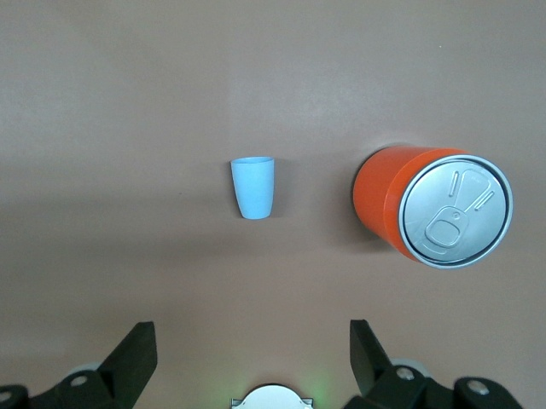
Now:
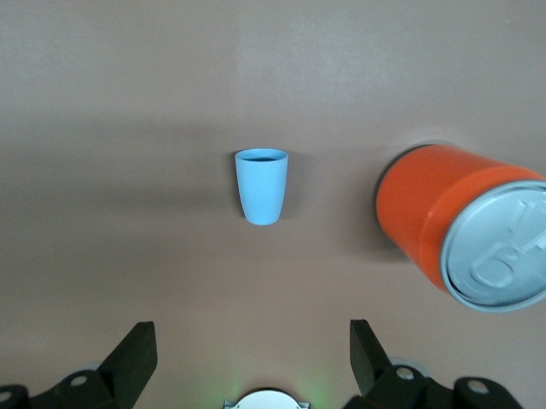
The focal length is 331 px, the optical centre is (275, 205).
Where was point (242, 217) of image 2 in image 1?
[239, 216]
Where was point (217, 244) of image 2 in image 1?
[219, 242]
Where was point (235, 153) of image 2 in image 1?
[230, 161]
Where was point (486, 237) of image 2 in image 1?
[431, 203]
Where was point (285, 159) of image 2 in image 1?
[272, 161]
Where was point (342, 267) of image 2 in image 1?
[330, 259]
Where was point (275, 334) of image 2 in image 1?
[274, 327]
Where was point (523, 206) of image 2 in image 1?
[456, 175]
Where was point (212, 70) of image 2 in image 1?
[210, 96]
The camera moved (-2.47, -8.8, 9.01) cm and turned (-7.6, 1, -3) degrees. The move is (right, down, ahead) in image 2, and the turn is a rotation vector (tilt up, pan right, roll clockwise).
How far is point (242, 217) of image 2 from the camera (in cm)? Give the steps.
In image 1: (239, 216)
Lens distortion: small
Corrected for the turn = (239, 216) rotated by (7.6, -1, 3) degrees = (234, 170)
Parallax in y = 170 - 217 = -47 px
Pixels from centre = 170 - 205 = -35 px
Depth = (focal length · move down - pixels from centre · move ahead) / parallax = (331 · (-8.8) - (-35) · 9.01) / (-47) = (-2912.8 - (-315.35)) / (-47) = -2597.45 / (-47) = 55.3 cm
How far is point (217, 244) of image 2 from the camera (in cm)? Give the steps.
In image 1: (219, 242)
Lens distortion: small
Corrected for the turn = (219, 242) rotated by (7.6, -1, 3) degrees = (213, 195)
Parallax in y = 195 - 244 = -49 px
Pixels from centre = 195 - 205 = -10 px
Depth = (focal length · move down - pixels from centre · move ahead) / parallax = (331 · (-8.8) - (-10) · 9.01) / (-49) = (-2912.8 - (-90.1)) / (-49) = -2822.7 / (-49) = 57.6 cm
